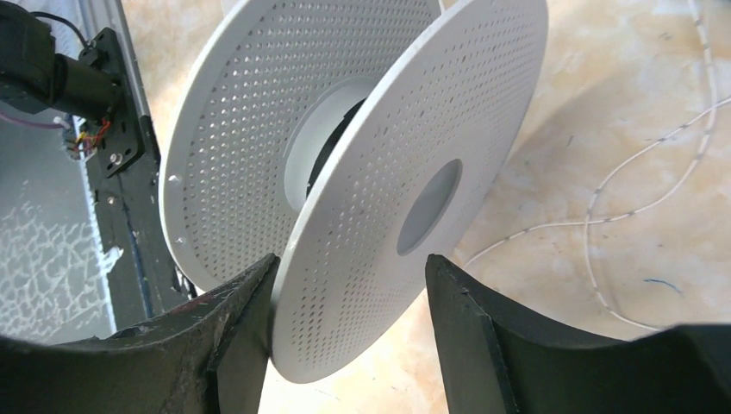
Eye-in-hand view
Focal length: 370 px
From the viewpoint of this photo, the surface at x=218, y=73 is 15.0 cm away.
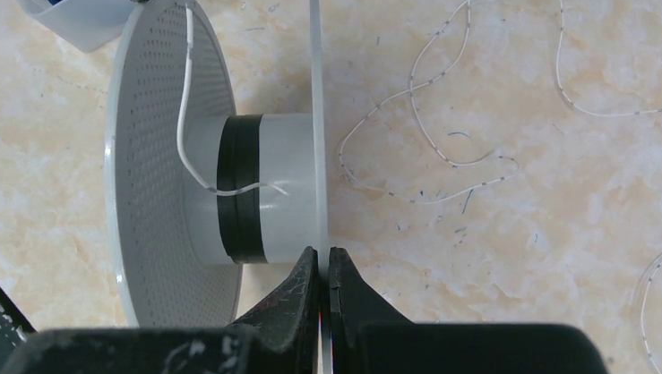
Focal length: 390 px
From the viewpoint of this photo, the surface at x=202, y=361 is 3.1 cm away.
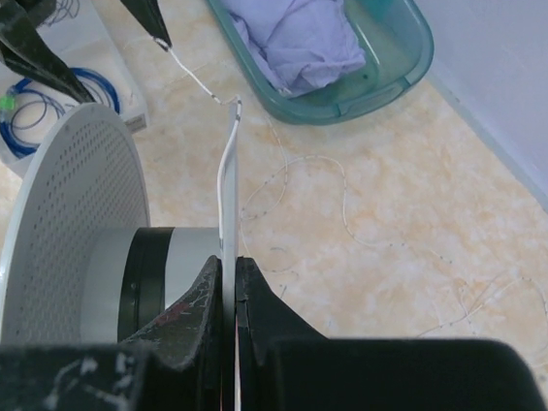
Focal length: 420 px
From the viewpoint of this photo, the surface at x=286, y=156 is 55.7 cm away.
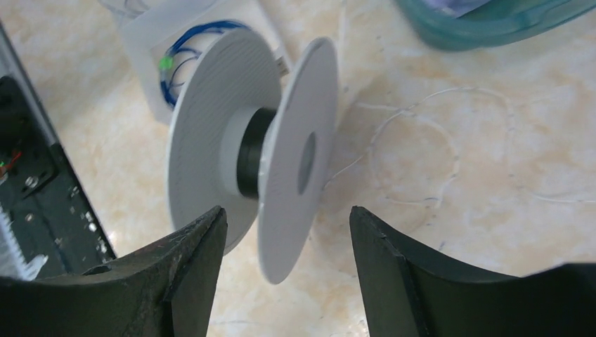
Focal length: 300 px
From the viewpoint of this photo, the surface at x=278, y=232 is 21.1 cm away.
